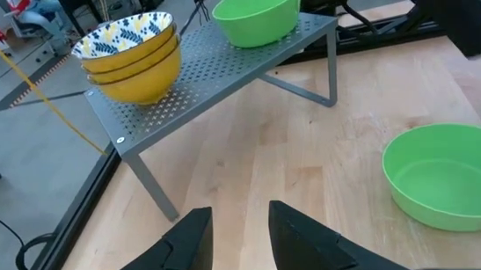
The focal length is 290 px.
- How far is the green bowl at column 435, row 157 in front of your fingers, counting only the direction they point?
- 20.3 cm
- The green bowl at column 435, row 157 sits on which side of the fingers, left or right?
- right
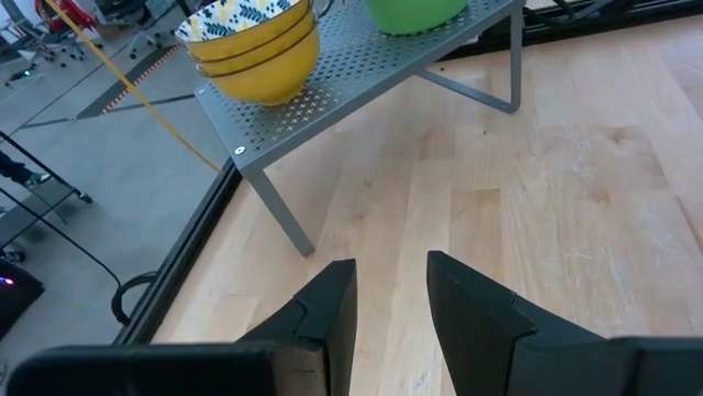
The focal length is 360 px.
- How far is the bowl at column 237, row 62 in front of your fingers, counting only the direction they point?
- 19.9 cm
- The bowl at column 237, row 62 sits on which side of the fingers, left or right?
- left
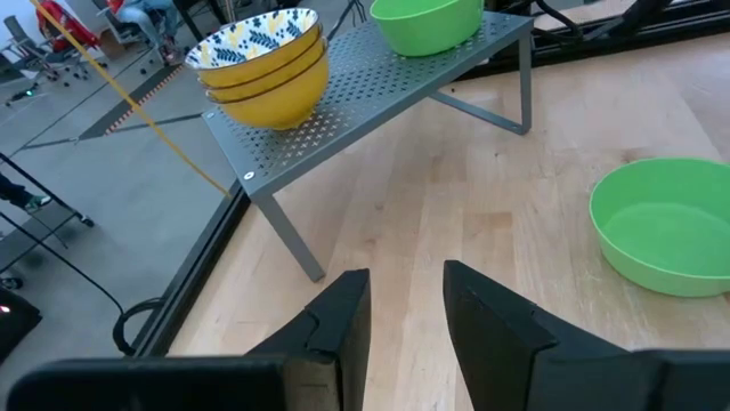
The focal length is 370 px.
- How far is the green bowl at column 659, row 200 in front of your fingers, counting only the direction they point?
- 20.4 cm
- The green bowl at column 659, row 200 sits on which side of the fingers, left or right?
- right
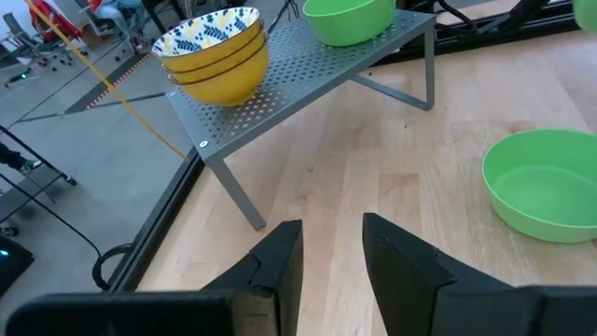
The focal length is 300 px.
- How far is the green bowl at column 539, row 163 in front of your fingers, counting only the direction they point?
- 20.4 cm
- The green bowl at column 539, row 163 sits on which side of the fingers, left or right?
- right
